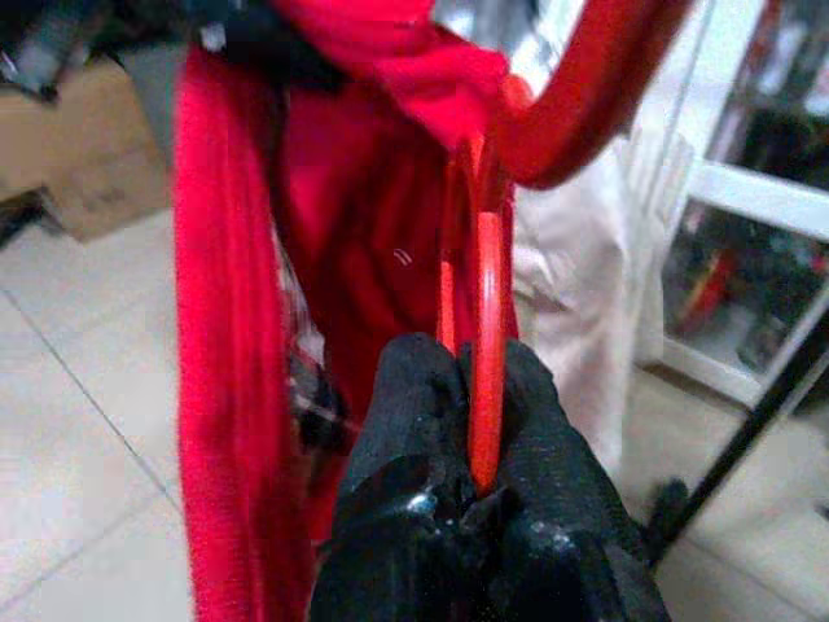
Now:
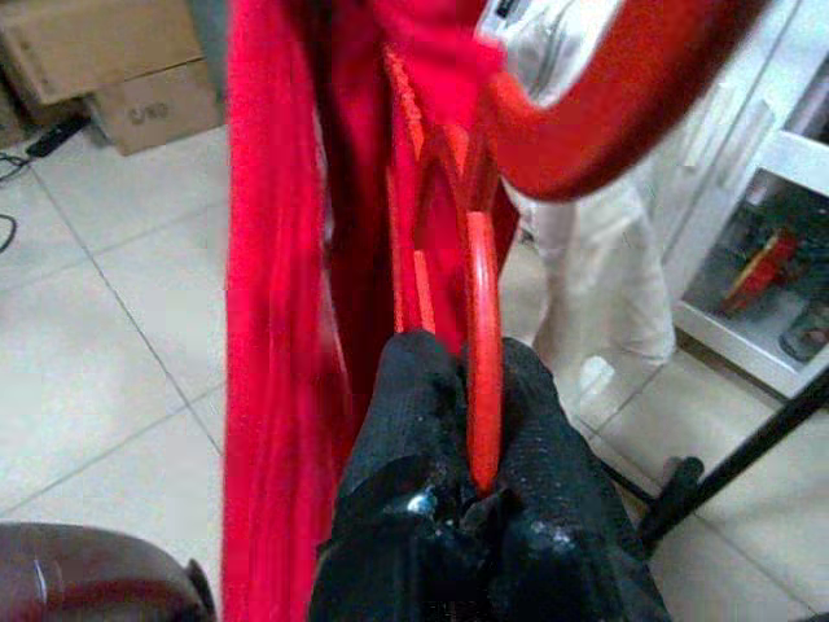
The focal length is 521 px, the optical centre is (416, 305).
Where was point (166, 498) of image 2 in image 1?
[146, 593]
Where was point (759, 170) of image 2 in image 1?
[690, 200]
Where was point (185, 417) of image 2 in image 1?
[162, 503]
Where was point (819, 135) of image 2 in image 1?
[736, 161]
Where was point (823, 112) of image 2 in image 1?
[735, 141]
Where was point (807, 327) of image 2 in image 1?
[759, 336]
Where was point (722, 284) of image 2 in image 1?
[677, 307]
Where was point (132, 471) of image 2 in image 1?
[107, 568]
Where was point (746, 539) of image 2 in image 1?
[739, 554]
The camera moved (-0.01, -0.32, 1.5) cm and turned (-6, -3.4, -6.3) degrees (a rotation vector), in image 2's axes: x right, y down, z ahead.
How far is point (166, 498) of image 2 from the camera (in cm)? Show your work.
Match in image 1: (146, 593)
Lens distortion: small
Without the rotation = (146, 593) rotated by (6, 3.4, 6.3) degrees = (171, 492)
Disparity in y = 492 - 498 = -6 px, too small to triangulate
Depth ~ 82.3 cm
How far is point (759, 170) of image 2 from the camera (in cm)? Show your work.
Match in image 1: (690, 200)
Lens distortion: small
Without the rotation = (690, 200) rotated by (6, 3.4, 6.3) degrees = (752, 172)
Disparity in x = 752 - 759 = -7 px, too small to triangulate
Depth ~ 75.3 cm
